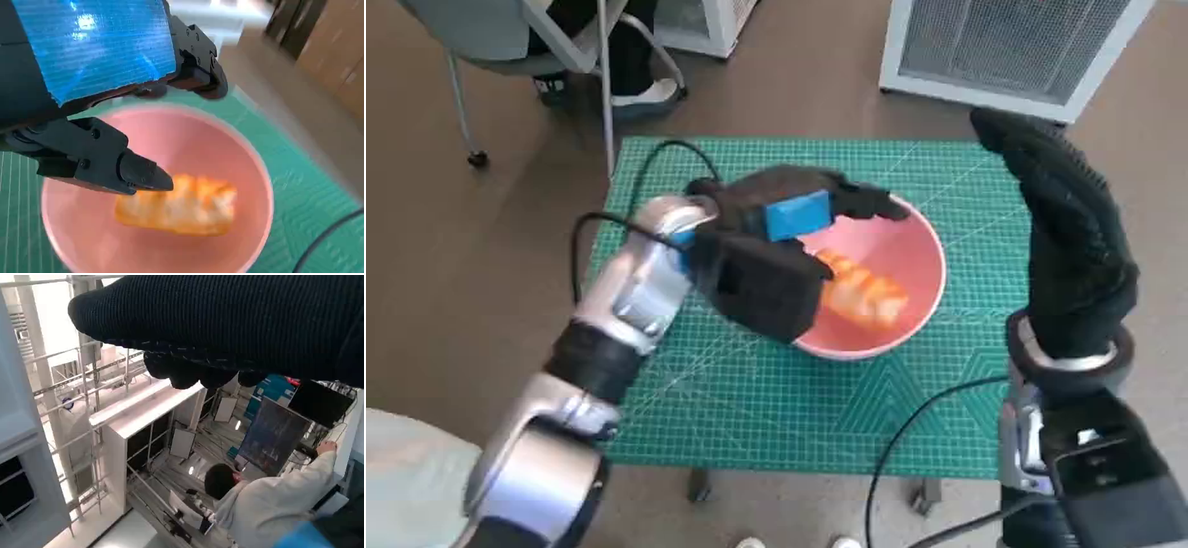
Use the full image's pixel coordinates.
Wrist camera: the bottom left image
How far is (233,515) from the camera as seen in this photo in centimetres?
109.0

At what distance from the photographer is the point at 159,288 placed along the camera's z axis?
68 millimetres

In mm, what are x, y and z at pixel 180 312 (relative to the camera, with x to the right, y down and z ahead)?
(0, -27, 66)

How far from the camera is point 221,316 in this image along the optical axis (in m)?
0.063

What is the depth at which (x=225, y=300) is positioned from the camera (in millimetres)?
61

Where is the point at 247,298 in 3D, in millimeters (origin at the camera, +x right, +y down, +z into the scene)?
(15, -27, 58)

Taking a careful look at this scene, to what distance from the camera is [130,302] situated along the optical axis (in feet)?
0.239

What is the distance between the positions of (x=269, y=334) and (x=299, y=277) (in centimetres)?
1.3

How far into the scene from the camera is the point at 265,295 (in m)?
0.057

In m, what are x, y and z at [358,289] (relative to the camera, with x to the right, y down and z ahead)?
(0.034, -0.024, 0.048)

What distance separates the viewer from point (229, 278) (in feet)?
0.198

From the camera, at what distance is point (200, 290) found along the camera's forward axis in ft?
0.205

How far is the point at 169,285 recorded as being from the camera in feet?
0.218

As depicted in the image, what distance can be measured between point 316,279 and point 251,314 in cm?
1.5
